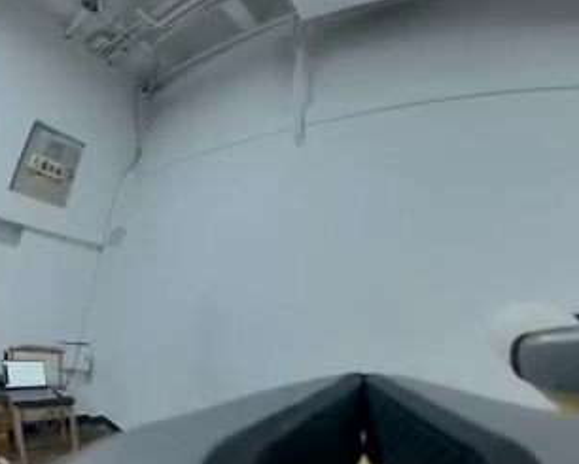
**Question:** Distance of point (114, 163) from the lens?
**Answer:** The camera sees point (114, 163) at a depth of 2.20 m.

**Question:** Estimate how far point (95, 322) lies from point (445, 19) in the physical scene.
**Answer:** The vector from point (445, 19) to point (95, 322) has a length of 3.09 m.

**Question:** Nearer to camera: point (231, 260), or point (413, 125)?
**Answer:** Of point (231, 260) and point (413, 125), the lower depth value goes to point (413, 125).

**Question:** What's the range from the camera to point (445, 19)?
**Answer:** Point (445, 19) lies at roughly 1.21 m from the camera.

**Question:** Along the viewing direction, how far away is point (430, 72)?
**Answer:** The distance between the lens and point (430, 72) is 1.19 m.

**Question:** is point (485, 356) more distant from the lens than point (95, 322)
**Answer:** no

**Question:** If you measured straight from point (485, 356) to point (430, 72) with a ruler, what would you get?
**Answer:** A string stretched from point (485, 356) to point (430, 72) would measure 1.31 m.

